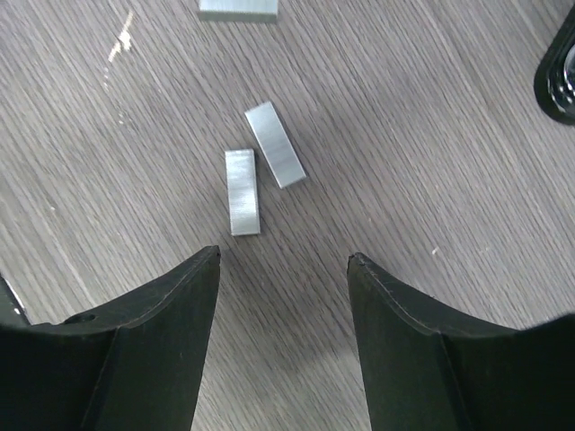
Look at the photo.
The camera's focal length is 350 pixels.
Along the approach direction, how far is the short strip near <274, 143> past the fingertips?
Around 41 millimeters to go.

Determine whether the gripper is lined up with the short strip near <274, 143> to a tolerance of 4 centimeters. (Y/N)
Y

